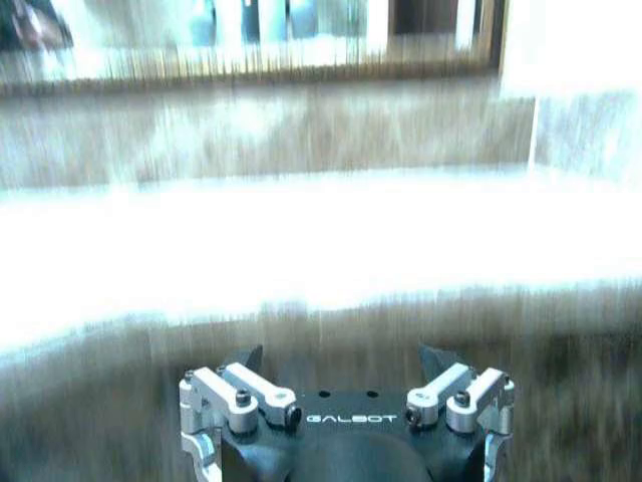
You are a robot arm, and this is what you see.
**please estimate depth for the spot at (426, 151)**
It's about 0.574 meters away.

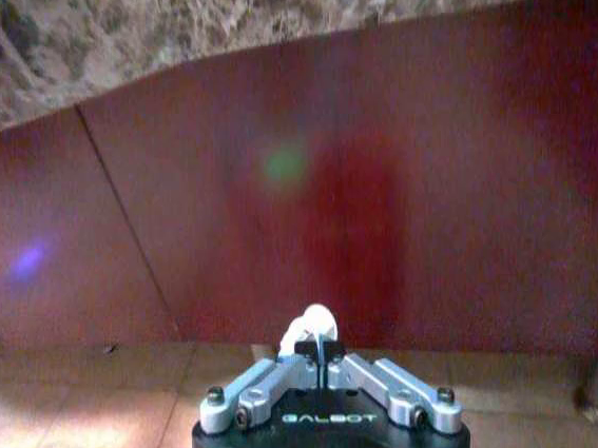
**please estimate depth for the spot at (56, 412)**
It's about 0.835 meters away.

